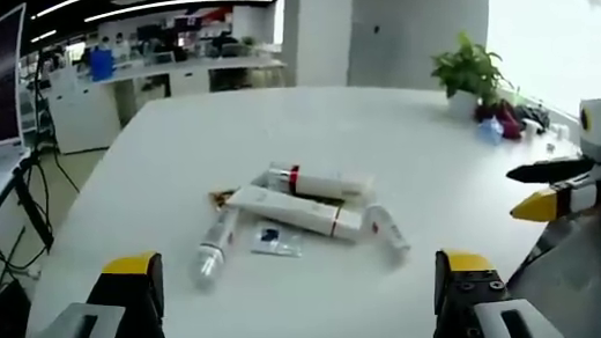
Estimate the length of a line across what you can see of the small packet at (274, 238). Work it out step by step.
Real size ≈ 6.1 cm
Opposite edges: (255, 236), (301, 242)
Apparent size = sqrt((301 - 255)^2 + (242 - 236)^2) = 46 px
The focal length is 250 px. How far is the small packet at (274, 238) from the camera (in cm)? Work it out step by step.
Depth = focal length * real size / apparent size = 250 * 6.1 / 46 = 33.2 cm
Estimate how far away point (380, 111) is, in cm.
88.9
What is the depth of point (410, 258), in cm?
27.2
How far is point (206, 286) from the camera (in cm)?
23.2
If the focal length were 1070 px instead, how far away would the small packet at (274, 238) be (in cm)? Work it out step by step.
Depth = focal length * real size / apparent size = 1070 * 6.1 / 46 = 141.9 cm
